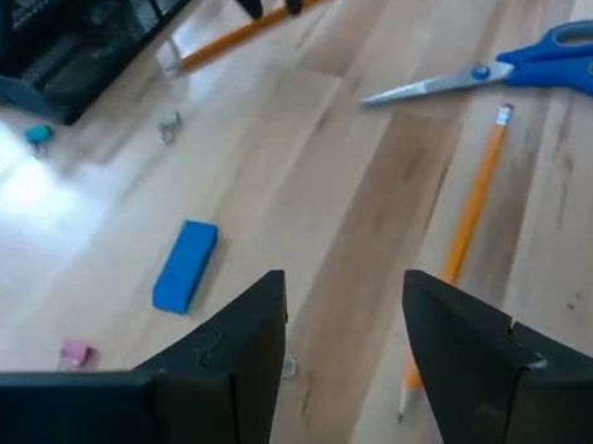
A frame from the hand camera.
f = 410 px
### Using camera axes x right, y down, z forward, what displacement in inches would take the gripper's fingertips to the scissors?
(5.4, -4.4, 5.6)

